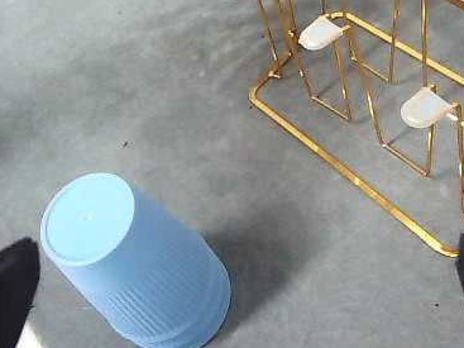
Operator: With depth held fixed, what translation aligns the gripper with the ribbed blue plastic cup in cm? Roughly is fine. Reply in plain English.
Robot: Lining the jaws up with the ribbed blue plastic cup requires a translation of 6 cm to the left and 13 cm down.
Operator: how far away is the ribbed blue plastic cup from the camera in this shot
I need it in cm. Roughly is fine. Reply in plain English.
Robot: Seen from the camera, the ribbed blue plastic cup lies at a depth of 33 cm.
